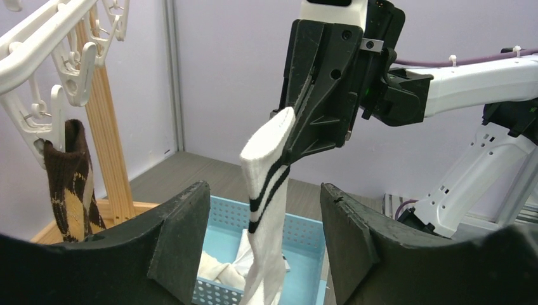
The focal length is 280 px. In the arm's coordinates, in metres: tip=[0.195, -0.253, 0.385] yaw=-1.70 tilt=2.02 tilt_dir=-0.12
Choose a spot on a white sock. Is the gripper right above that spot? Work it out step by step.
White sock: at (266, 173)
Spot straight below the gripper: (264, 187)
Offset right in the picture ≈ 0.000 m
Offset up in the picture ≈ 0.005 m
Picture right, in the arm's axes = (cos(yaw), sin(yaw)) = (cos(-1.70), sin(-1.70)) = (-0.129, -0.992)
Picture up, in the arm's axes = (-sin(yaw), cos(yaw)) = (0.992, -0.129)
Move = offset right * picture right + offset up * picture up = 0.000 * (-0.129, -0.992) + 0.005 * (0.992, -0.129) = (0.005, -0.001) m
New position = tip + move = (0.195, -0.253) + (0.005, -0.001) = (0.200, -0.254) m
Distance to move = sqrt(0.005^2 + (-0.001)^2) = 0.005 m
Lined up (within 0.02 m)? 0.005 < 0.02, so yes
